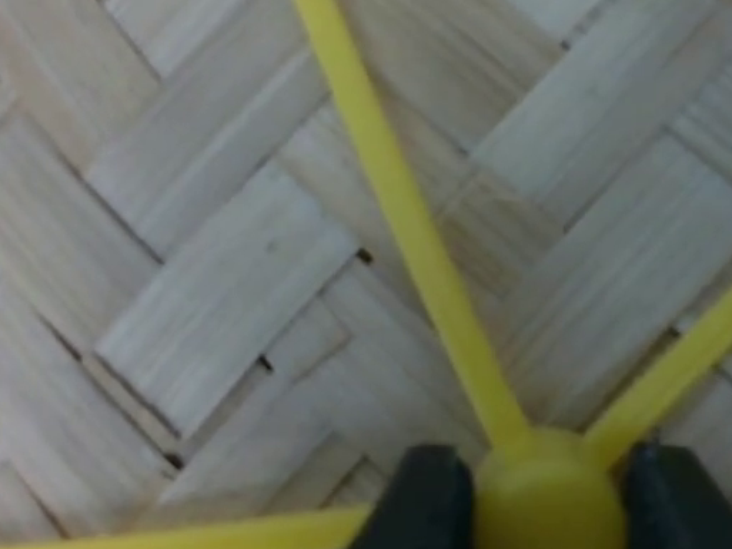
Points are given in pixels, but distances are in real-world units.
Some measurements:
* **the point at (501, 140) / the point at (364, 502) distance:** 4cm
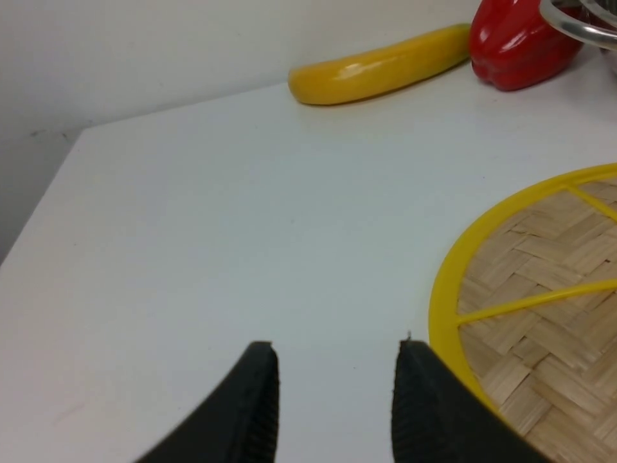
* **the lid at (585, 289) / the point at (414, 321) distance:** 8cm
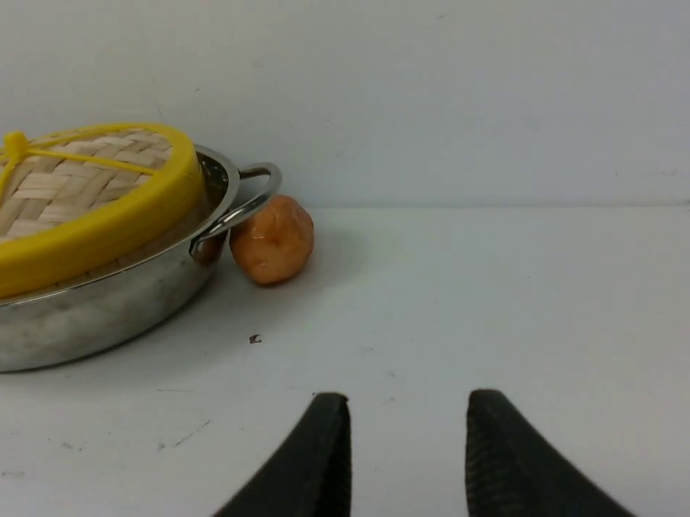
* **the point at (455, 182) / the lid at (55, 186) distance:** 30cm
